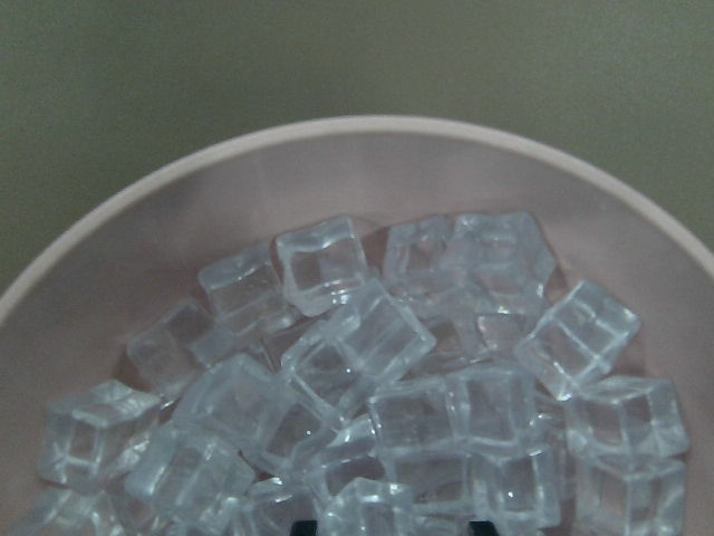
Point 187,436 is more remote from the camera than point 464,171 by 0.02 m.
From the viewpoint of this photo, point 150,466 is 0.14 m away.
From the look of it, point 334,218 is 0.15 m from the camera.
